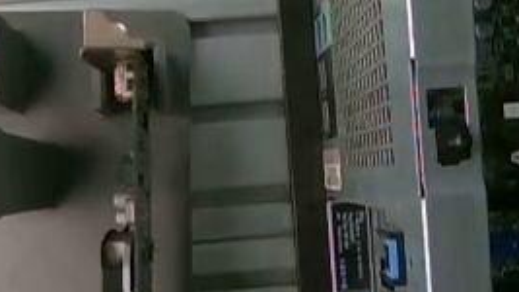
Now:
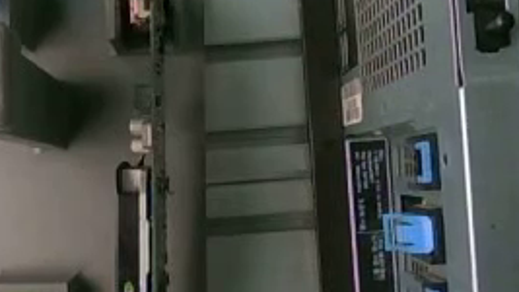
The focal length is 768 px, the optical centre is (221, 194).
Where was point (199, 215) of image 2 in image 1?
[184, 273]
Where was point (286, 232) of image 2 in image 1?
[270, 288]
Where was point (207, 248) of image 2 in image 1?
out of view
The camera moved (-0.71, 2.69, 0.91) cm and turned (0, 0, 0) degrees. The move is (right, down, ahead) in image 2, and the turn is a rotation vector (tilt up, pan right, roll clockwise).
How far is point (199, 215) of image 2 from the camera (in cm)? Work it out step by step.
Same point in image 1: (184, 273)
Lens distortion: small
Corrected for the turn = (184, 273) rotated by (0, 0, 0) degrees = (184, 273)
Shift in y = 273 - 215 = 58 px
Pixels from centre = 273 - 194 = 79 px
Depth = (focal length * move down - pixels from centre * move ahead) / shift = (768 * 2.69 - 79 * 0.91) / 58 = (2065.92 - 71.89) / 58 = 1994.03 / 58 = 34.4 cm
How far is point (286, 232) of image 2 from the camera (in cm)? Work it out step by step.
Same point in image 1: (270, 288)
Lens distortion: small
Corrected for the turn = (270, 288) rotated by (0, 0, 0) degrees = (270, 288)
Shift in y = 288 - 232 = 56 px
Pixels from centre = 288 - 194 = 94 px
Depth = (focal length * move down - pixels from centre * move ahead) / shift = (768 * 2.69 - 94 * 0.91) / 56 = (2065.92 - 85.54) / 56 = 1980.38 / 56 = 35.4 cm
